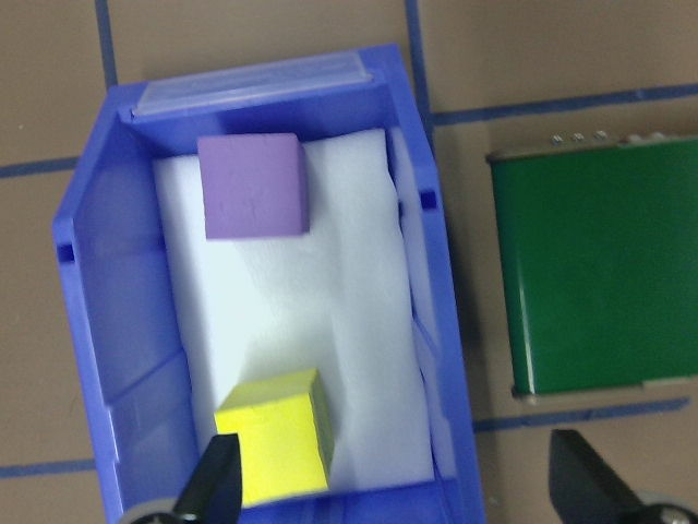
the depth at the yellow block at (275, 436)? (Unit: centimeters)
31.1 centimeters.
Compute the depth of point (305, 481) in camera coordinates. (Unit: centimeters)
31.2 centimeters.
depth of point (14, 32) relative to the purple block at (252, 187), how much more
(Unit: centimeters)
8.4 centimeters.
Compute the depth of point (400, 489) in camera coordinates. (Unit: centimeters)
37.8 centimeters.
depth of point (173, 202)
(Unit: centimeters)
36.6 centimeters.
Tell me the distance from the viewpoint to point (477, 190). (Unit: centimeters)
39.0 centimeters.
